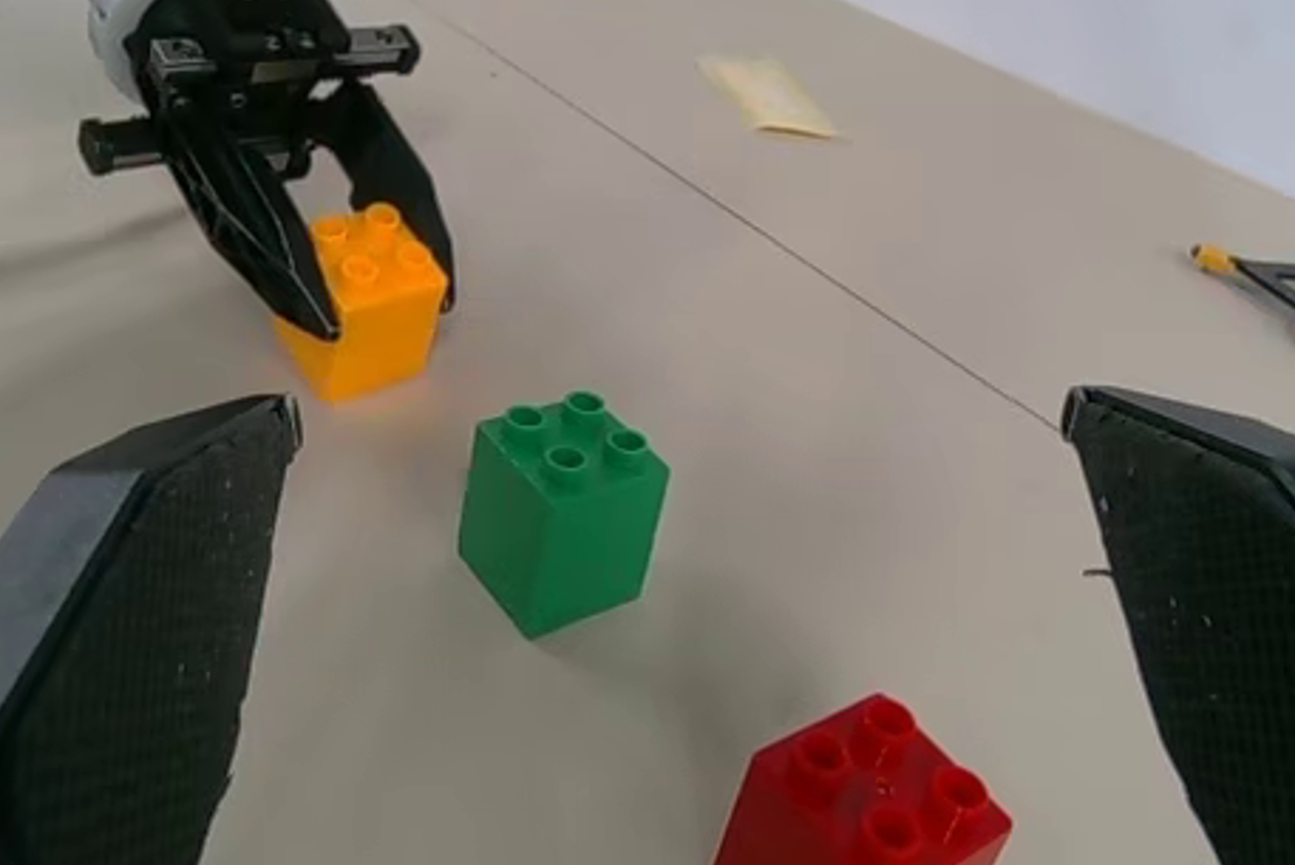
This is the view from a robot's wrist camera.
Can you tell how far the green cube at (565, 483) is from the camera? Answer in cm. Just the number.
22.4
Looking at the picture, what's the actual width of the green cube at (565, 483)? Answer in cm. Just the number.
4.3
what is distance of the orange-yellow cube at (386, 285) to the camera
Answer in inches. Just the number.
11.3
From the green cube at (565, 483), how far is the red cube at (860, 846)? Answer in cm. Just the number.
9.0
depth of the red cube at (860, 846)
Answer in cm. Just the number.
16.3
